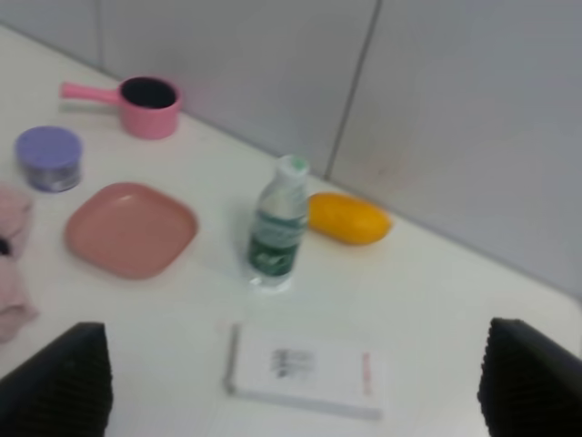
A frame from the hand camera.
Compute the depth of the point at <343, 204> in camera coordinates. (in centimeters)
69.7cm
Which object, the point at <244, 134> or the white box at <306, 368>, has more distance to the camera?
the point at <244, 134>
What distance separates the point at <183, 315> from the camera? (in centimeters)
60.4cm
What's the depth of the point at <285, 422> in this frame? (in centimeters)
54.3cm
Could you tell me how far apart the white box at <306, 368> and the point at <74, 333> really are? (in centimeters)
47.0cm
